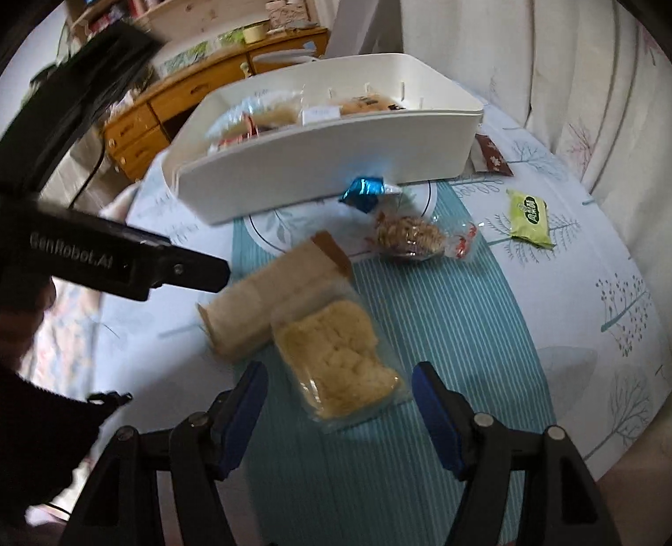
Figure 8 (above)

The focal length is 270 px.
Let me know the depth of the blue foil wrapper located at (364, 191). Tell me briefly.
About 8.0 inches.
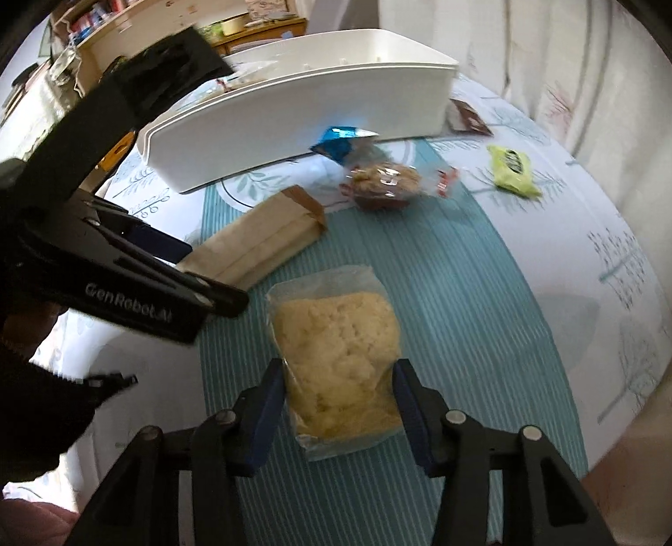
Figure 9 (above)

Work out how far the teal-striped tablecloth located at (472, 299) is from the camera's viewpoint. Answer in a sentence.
The camera is 6.1 inches from the teal-striped tablecloth located at (472, 299).
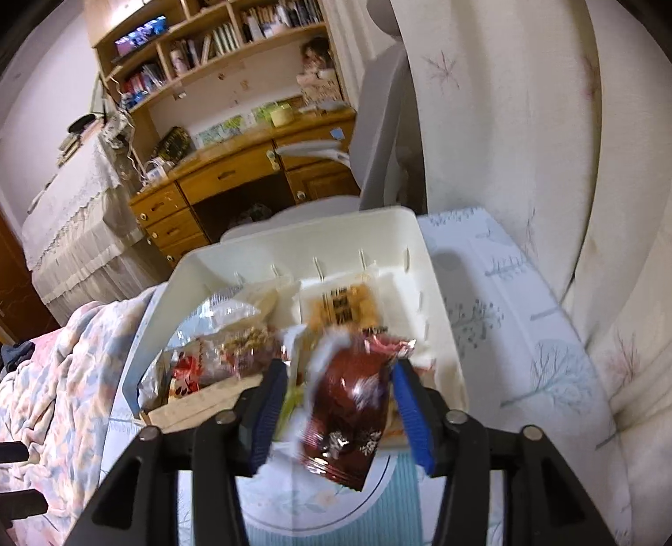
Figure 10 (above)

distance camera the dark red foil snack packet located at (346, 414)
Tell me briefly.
About 4.0 inches from the camera.
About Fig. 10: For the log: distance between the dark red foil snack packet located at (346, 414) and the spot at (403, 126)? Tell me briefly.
~18.9 inches
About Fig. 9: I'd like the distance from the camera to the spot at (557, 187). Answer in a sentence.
It's about 8.0 inches away.
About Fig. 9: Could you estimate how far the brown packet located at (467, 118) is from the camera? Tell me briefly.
Looks like 9.9 inches.
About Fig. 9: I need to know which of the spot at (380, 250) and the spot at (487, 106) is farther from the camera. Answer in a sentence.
I'd go with the spot at (487, 106).
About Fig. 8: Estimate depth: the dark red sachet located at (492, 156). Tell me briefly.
Maybe 10.5 inches.
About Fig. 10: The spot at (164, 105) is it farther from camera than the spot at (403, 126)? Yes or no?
Yes
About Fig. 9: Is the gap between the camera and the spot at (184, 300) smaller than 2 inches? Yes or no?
No
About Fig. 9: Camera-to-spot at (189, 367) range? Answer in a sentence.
The spot at (189, 367) sits about 6.0 inches away.
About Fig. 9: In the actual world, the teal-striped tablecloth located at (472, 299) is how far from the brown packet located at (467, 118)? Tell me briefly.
About 9.0 inches.
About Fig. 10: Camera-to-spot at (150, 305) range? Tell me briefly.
Around 17.4 inches.
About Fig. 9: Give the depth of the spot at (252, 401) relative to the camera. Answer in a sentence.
I'd estimate 3.2 inches.
